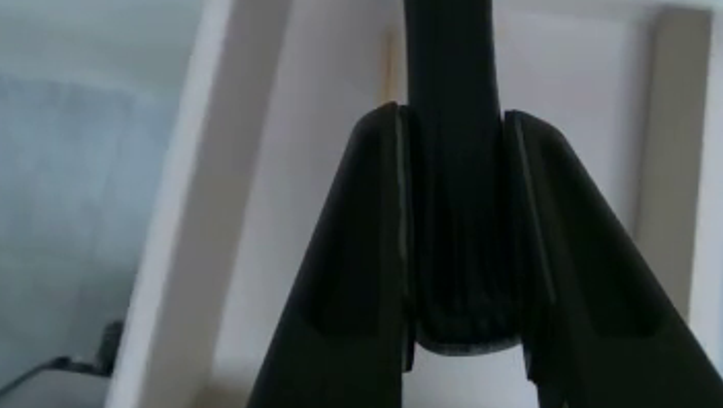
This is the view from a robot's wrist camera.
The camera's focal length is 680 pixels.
What's the z-distance of the point at (229, 308) from the camera in cm? Just the number. 57.1
I want to know how far the point at (248, 287) is from the camera. In cm, please. Just the number. 56.9
The point at (9, 122) is less than 65 cm from camera, true? no
